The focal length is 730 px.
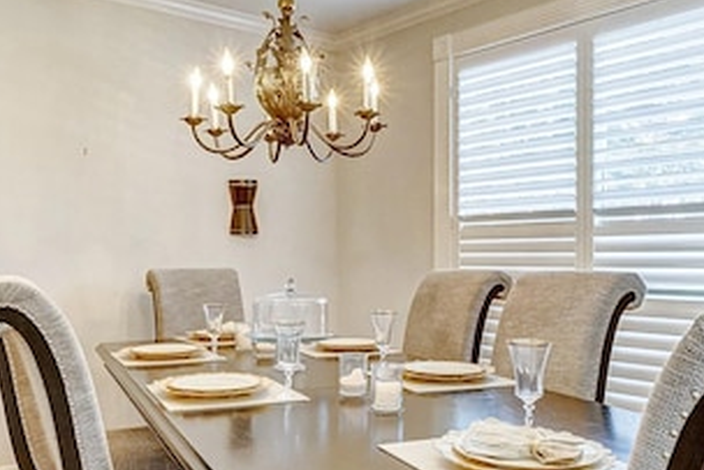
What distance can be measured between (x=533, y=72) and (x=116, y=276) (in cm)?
243

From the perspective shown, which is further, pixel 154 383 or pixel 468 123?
pixel 468 123

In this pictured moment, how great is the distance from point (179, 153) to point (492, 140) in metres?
1.75

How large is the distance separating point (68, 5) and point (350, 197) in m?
1.99

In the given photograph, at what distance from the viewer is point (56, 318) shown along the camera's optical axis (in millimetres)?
1527

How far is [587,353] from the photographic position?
7.02 ft

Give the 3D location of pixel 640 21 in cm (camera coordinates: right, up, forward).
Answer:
(126, 93, 327)

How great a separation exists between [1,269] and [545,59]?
2.88 metres

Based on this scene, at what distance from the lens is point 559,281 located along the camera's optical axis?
2339 millimetres

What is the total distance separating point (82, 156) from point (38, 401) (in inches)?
91.9

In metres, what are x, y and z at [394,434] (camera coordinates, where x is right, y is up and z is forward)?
(0.09, -0.41, 1.48)

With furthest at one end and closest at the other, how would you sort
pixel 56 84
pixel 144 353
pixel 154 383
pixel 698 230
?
pixel 56 84, pixel 698 230, pixel 144 353, pixel 154 383

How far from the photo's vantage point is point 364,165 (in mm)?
4741

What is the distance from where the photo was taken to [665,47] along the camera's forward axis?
3.18 m

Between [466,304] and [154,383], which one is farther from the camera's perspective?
[466,304]

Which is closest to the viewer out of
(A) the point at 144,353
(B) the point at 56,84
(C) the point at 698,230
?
(A) the point at 144,353

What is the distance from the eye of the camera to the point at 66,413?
60.9 inches

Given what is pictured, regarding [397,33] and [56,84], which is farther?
[397,33]

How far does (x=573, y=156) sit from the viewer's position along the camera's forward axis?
11.6 ft

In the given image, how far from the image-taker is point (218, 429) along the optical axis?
4.95ft

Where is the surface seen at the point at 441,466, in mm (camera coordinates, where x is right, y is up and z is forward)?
(154, -402, 1244)

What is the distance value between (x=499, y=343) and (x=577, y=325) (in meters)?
0.33

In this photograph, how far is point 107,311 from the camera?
392cm
